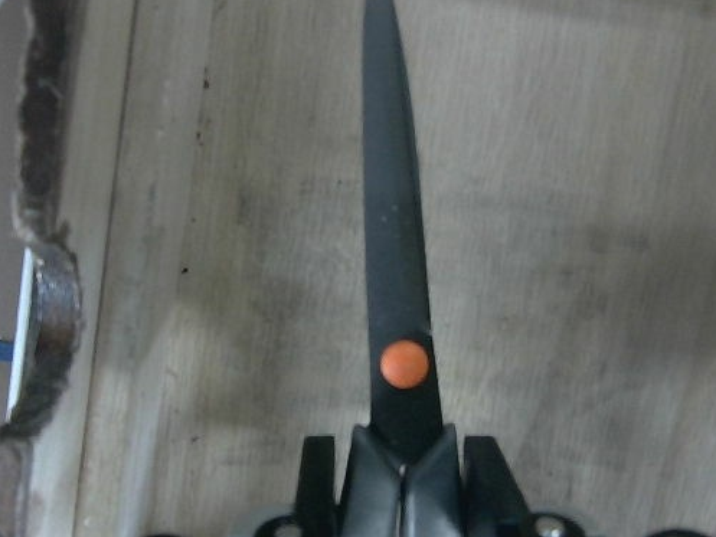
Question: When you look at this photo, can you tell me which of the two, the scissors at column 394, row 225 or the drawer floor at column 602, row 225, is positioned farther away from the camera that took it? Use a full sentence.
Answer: Given the scissors at column 394, row 225 and the drawer floor at column 602, row 225, the farther one from the lens is the drawer floor.

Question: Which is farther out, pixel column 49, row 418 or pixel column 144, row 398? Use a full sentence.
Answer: Comparing pixel column 144, row 398 and pixel column 49, row 418, the more distant object is pixel column 144, row 398.

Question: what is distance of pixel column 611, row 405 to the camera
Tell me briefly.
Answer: The depth of pixel column 611, row 405 is 196 millimeters.

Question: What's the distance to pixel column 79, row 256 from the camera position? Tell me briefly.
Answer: Pixel column 79, row 256 is at a depth of 139 millimeters.

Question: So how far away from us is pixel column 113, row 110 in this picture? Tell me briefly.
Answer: The depth of pixel column 113, row 110 is 143 millimeters.

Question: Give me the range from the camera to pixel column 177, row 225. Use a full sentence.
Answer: The distance between the lens and pixel column 177, row 225 is 180 millimeters.

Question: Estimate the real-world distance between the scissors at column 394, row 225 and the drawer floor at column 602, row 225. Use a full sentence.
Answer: Going straight from the scissors at column 394, row 225 to the drawer floor at column 602, row 225 covers 72 millimeters.

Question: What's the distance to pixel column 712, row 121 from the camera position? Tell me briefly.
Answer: The depth of pixel column 712, row 121 is 192 millimeters.

